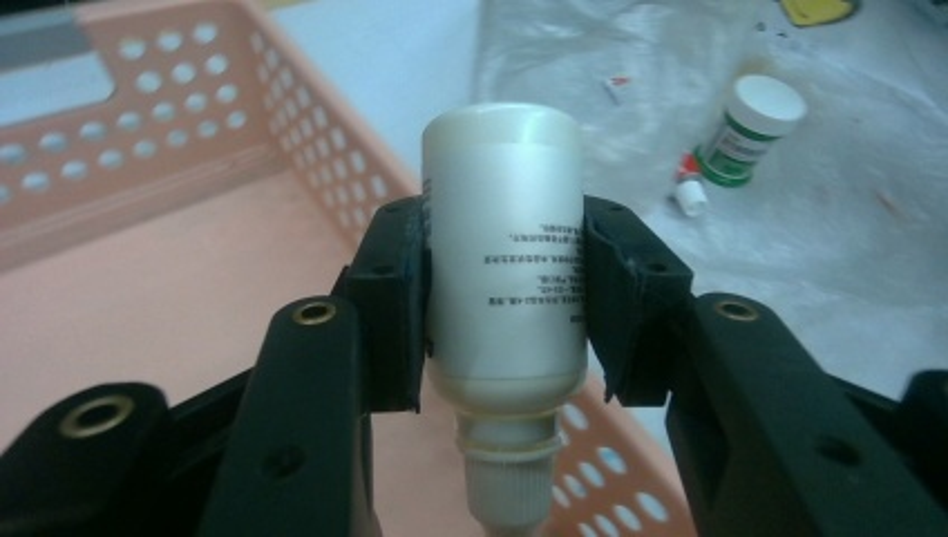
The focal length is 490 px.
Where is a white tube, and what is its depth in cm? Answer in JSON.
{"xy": [501, 159], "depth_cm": 7.9}
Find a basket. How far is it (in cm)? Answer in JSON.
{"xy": [195, 189], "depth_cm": 25.1}
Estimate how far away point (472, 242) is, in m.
0.08
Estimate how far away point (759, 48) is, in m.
0.40
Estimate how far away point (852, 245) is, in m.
0.29
